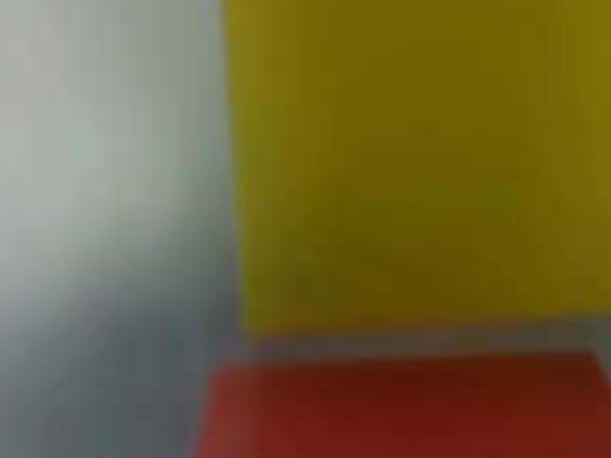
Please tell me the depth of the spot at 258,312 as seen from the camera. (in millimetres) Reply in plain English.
It's 119mm away.
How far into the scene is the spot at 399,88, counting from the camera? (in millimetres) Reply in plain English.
Depth: 115mm.
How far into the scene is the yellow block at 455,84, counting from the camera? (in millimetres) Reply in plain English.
I'd estimate 115mm.
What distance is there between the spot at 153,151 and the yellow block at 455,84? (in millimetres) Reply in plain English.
Around 43mm.
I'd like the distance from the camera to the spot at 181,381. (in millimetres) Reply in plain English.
That's 148mm.
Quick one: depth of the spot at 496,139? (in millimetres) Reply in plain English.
The camera is 116mm from the spot at 496,139.
